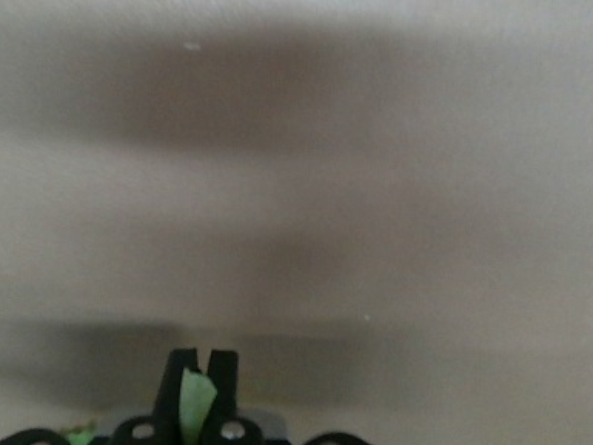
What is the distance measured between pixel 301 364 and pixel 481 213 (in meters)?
0.065

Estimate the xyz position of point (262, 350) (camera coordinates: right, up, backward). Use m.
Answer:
(-0.010, -0.036, -0.172)

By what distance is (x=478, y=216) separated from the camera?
16.1 cm

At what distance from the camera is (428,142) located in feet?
0.506

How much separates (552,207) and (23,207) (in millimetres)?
140

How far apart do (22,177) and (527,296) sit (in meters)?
0.140

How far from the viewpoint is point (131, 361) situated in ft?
0.565

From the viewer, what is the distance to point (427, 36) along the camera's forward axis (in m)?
0.145

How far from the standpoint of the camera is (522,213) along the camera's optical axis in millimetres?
161

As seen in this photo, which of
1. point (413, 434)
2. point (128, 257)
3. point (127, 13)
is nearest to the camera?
point (127, 13)

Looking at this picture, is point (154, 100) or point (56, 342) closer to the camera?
point (154, 100)

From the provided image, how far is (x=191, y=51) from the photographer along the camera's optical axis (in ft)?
0.474

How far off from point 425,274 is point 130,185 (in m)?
0.083

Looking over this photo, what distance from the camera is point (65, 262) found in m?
0.162

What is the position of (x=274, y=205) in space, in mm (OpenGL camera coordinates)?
(-6, 5, -158)

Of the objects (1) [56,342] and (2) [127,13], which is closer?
(2) [127,13]

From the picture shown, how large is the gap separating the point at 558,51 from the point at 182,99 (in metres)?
0.094

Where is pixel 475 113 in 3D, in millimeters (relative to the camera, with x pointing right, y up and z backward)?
(45, 28, -152)

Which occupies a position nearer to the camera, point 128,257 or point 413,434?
point 128,257

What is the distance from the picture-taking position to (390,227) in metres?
0.161

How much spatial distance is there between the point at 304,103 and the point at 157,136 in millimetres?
39

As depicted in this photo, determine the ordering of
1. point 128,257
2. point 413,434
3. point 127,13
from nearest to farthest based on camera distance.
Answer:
point 127,13 < point 128,257 < point 413,434

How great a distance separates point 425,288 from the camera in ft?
0.550
